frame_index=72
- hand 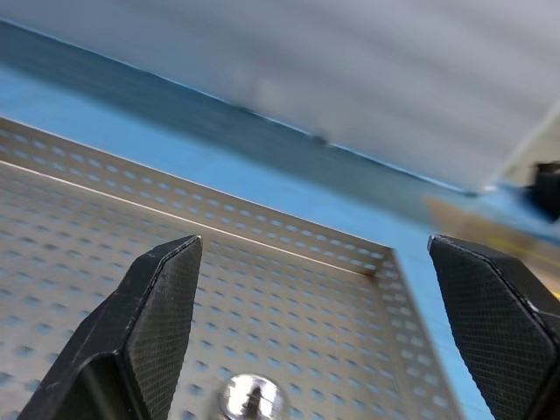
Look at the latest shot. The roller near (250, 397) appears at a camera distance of 17.7 cm.
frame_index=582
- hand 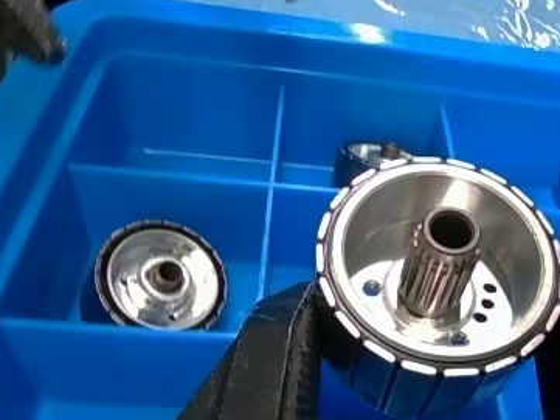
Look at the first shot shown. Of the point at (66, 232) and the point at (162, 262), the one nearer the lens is the point at (162, 262).
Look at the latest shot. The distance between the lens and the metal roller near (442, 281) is 8.0 cm.
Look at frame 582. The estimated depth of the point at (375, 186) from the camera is 9.5 cm.
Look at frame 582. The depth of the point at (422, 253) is 8.1 cm.
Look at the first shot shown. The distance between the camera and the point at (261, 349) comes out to 22.1 cm.
